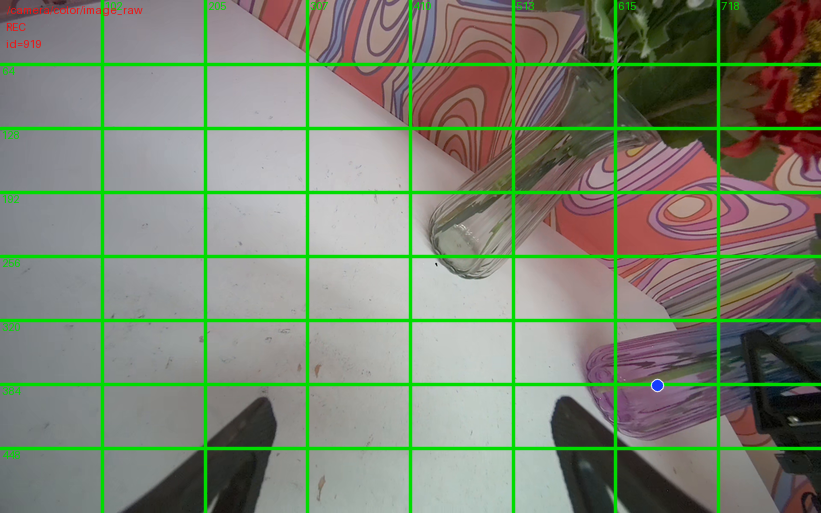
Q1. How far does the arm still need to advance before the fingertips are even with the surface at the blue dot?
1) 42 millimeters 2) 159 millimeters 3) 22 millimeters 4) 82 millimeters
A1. 2

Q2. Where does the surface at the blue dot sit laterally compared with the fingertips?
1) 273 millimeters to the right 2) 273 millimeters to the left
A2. 1

